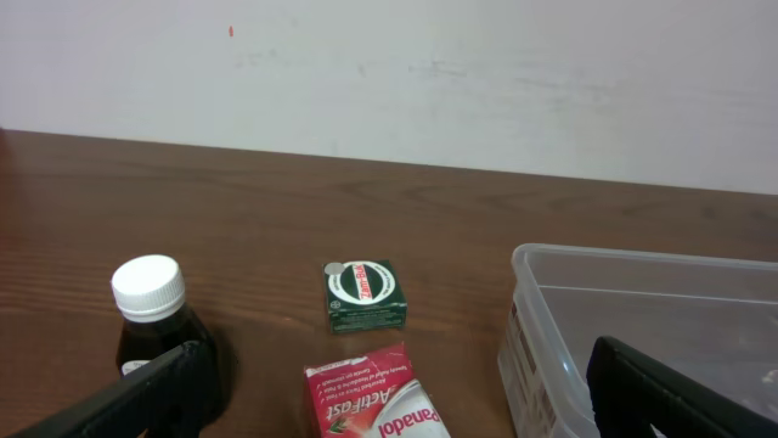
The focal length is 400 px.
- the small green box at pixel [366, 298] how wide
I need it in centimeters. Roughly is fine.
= 6
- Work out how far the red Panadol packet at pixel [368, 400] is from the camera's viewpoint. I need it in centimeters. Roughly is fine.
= 23
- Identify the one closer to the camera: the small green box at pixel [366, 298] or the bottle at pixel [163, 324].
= bottle
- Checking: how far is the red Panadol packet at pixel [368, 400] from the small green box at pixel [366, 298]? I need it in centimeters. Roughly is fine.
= 10
